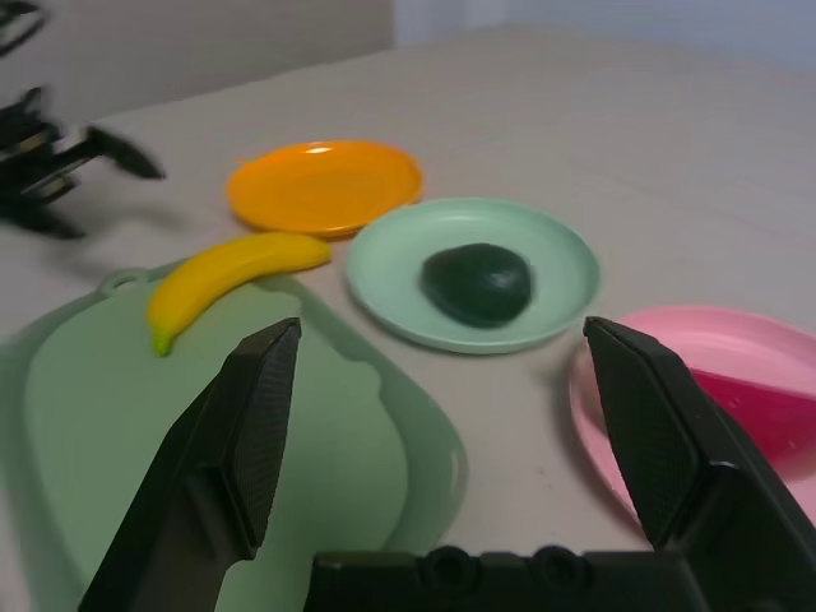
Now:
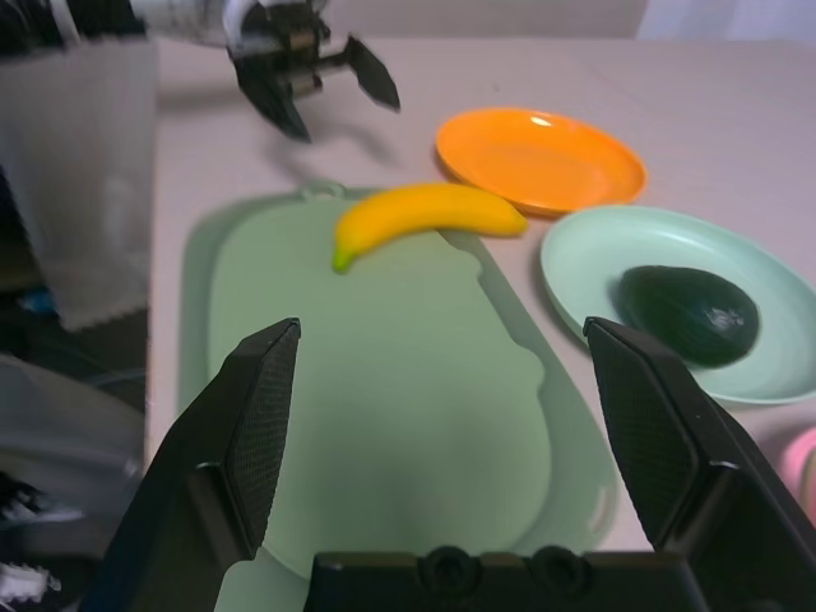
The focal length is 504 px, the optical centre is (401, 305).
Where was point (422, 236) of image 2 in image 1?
[236, 292]
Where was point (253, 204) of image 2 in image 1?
[50, 318]
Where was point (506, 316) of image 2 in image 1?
[335, 339]
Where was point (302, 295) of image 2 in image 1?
[131, 391]
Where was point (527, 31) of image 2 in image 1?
[289, 66]
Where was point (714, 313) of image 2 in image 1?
[493, 277]
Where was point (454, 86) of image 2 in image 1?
[231, 137]
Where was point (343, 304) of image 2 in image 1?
[176, 384]
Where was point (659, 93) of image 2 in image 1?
[417, 96]
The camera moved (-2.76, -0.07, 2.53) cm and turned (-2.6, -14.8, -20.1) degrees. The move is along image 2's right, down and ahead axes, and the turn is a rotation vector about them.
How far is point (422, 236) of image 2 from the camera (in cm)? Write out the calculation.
Match in image 1: (236, 292)
Lens distortion: small
Corrected for the turn = (236, 292) rotated by (2.6, 14.8, 20.1) degrees = (386, 239)
Shift in x = 386 − 422 = -36 px
Pixels from centre = 386 − 401 = -15 px
Depth = (focal length × move right − pixels from centre × move ahead) / shift = (504 × (-2.76) − (-15) × 2.53) / (-36) = (-1391.04 − (-37.95)) / (-36) = -1353.09 / (-36) = 37.6 cm
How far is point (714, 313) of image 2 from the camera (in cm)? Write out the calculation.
Match in image 1: (493, 277)
Lens distortion: small
Corrected for the turn = (493, 277) rotated by (2.6, 14.8, 20.1) degrees = (644, 311)
Shift in x = 644 − 714 = -70 px
Pixels from centre = 644 − 401 = 243 px
Depth = (focal length × move right − pixels from centre × move ahead) / shift = (504 × (-2.76) − 243 × 2.53) / (-70) = (-1391.04 − 614.79) / (-70) = -2005.83 / (-70) = 28.7 cm
